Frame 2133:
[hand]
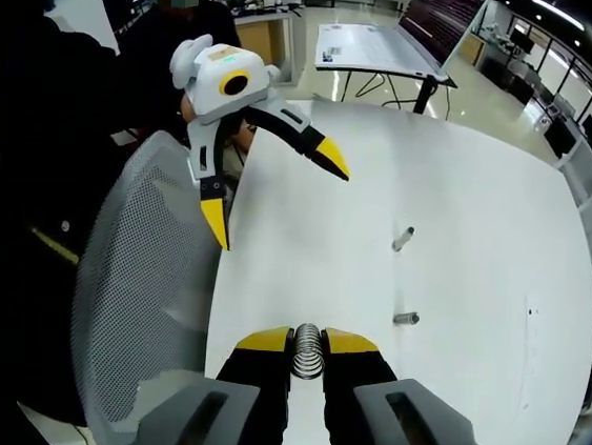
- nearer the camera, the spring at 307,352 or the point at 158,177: the spring at 307,352
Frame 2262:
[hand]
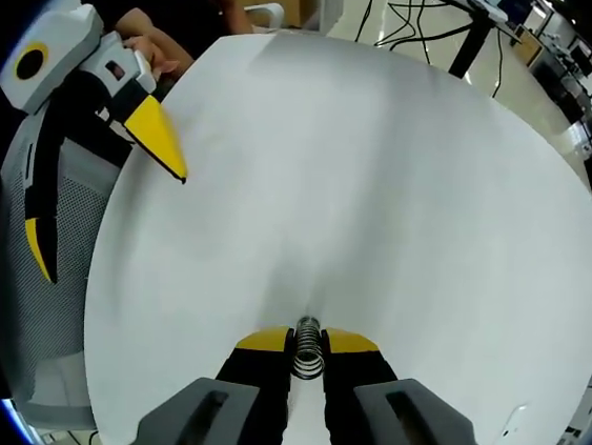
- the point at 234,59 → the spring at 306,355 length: 33.7 cm
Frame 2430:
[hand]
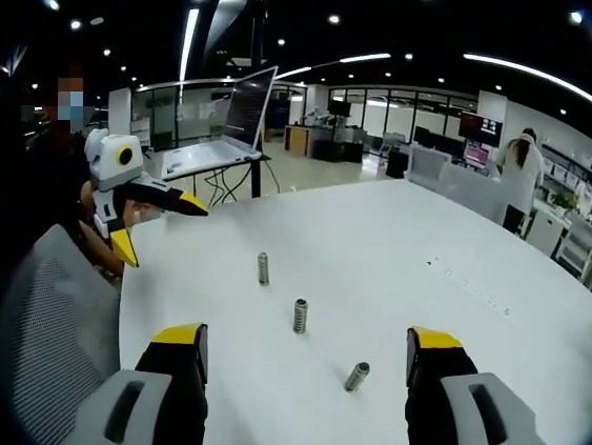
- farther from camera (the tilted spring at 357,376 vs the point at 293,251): the point at 293,251
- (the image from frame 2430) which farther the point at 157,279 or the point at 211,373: the point at 157,279
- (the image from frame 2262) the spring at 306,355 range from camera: 9.1 cm
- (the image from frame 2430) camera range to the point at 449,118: 437.6 cm
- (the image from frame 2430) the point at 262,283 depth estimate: 35.5 cm
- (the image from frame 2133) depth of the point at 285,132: 22.4 cm
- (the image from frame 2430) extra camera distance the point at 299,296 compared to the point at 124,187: 8.9 cm
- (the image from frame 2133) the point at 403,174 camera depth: 36.7 cm
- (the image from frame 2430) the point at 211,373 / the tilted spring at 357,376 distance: 16.6 cm
